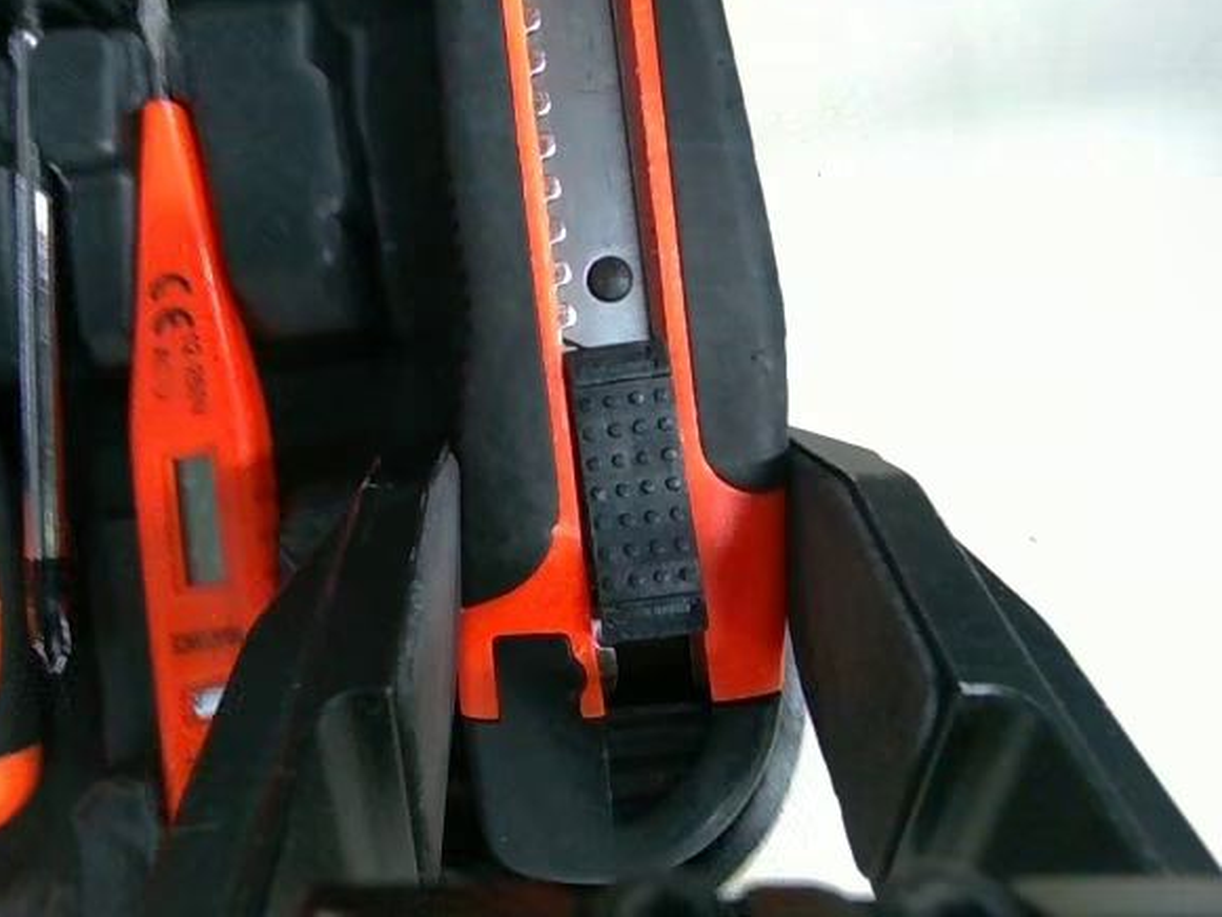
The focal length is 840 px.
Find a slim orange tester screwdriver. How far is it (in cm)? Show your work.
Pixel: (181, 413)
Edge pixels: (130, 405), (262, 393)
Size in pixels = √((262 − 130)² + (405 − 393)²) = 133 px
Physical size ≈ 1.7 cm
Distance = focal length × physical size ÷ size in pixels = 840 × 1.7 ÷ 133 = 10.7 cm
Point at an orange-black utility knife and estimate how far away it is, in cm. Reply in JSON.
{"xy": [602, 310], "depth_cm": 10.2}
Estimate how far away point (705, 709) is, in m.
0.096
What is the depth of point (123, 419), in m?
0.119
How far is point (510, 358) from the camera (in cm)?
9.9
